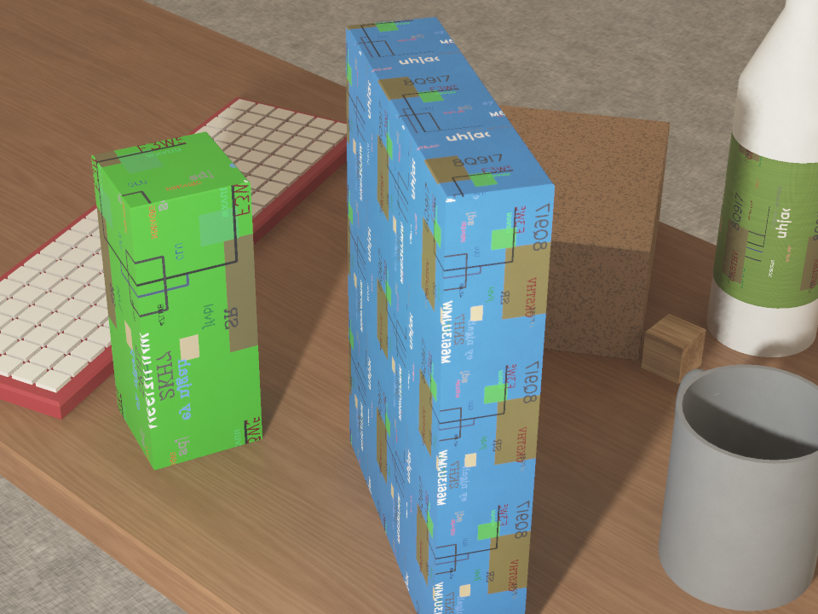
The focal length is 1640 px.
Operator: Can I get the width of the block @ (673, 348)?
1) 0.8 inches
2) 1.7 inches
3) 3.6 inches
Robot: 2)
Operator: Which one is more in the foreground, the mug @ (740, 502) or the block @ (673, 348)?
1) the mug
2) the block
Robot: 1)
